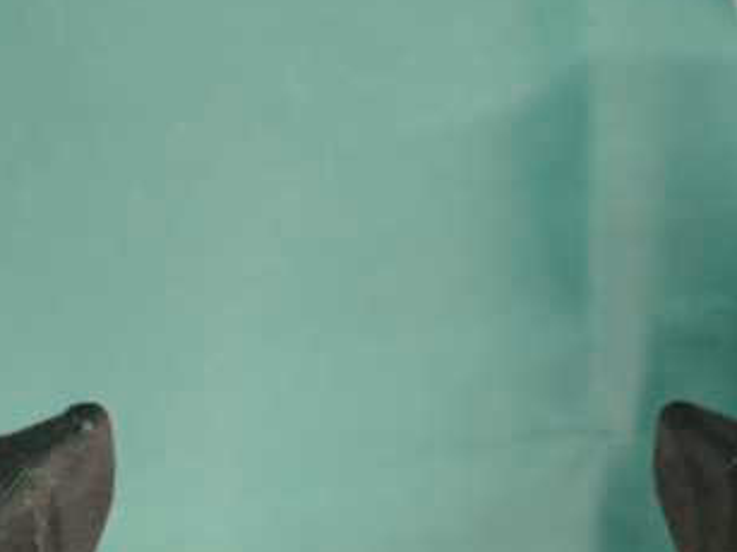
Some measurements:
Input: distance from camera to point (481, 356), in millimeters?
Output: 417 millimeters.
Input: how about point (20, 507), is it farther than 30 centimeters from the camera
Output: No.
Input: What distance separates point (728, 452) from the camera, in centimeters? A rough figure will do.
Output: 14 centimeters.
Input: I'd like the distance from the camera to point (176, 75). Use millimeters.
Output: 375 millimeters.
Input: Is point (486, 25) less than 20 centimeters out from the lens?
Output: No.
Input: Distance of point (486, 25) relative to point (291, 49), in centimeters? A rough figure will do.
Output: 5 centimeters.
